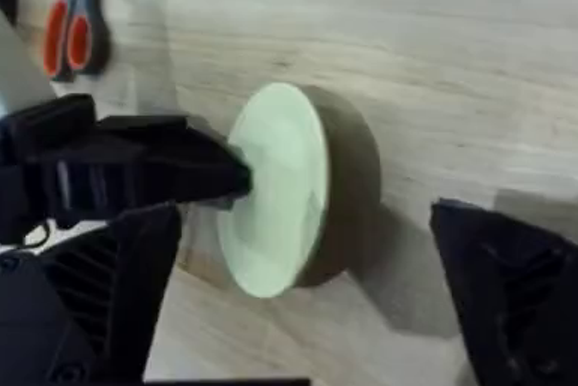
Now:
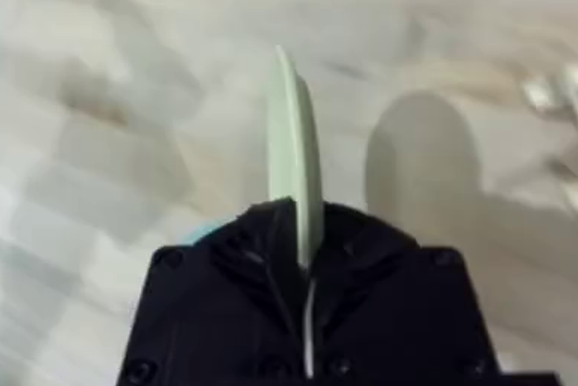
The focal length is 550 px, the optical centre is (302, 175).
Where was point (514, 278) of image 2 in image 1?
out of view
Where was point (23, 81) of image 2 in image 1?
hidden
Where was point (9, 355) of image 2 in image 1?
out of view
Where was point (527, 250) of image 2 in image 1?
out of view
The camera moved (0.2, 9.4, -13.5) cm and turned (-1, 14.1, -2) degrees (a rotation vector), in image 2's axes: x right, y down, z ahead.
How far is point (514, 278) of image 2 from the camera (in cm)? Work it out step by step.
Match in image 1: out of view, so can't triangulate
Estimated depth ~ 34.3 cm
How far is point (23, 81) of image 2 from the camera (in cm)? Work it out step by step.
Match in image 1: hidden, so can't triangulate
Estimated depth ~ 51.5 cm
